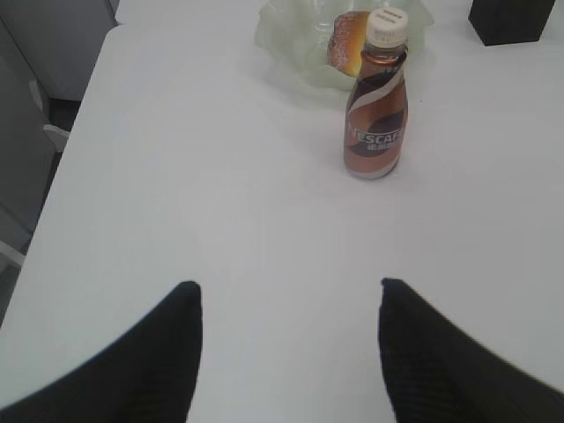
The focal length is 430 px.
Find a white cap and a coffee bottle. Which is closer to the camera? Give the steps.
White cap: at (386, 25), depth ≈ 33.4 cm
Coffee bottle: at (376, 106), depth ≈ 37.7 cm
Compare the depths: 33.4 < 37.7
Closer to the camera: white cap
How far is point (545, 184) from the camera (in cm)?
43.0
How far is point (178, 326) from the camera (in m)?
0.097
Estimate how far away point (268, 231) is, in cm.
41.6
